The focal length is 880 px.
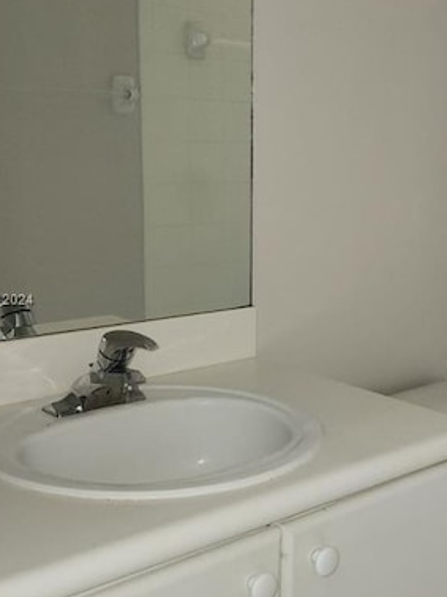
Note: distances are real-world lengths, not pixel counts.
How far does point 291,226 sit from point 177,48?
38cm

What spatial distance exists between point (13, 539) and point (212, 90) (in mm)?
888

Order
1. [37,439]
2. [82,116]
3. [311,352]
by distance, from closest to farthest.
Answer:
[37,439], [82,116], [311,352]

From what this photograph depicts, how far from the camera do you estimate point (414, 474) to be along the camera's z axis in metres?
1.19

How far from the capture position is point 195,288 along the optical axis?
156 cm

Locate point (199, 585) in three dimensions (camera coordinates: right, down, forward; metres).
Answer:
(-0.02, 0.31, 0.97)

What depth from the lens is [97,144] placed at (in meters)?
1.45

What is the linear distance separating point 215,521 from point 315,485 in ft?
0.49

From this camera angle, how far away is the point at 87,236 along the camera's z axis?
146cm

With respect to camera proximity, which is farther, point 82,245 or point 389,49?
point 389,49

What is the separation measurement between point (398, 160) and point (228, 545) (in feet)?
3.42

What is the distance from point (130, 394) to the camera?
52.5 inches

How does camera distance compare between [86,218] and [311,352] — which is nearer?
[86,218]

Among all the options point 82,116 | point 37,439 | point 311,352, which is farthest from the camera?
point 311,352

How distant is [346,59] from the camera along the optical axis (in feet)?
5.47

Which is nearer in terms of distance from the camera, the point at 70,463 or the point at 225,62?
the point at 70,463

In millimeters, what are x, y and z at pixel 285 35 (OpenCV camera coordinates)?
(112, -472, 1575)

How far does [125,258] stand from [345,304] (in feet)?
1.62

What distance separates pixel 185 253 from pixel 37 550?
751mm

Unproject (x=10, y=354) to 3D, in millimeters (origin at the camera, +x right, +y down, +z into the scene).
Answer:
(-312, 83, 1349)

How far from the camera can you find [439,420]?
1.25 meters

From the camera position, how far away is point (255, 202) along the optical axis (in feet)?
5.22

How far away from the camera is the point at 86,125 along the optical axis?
144 centimetres
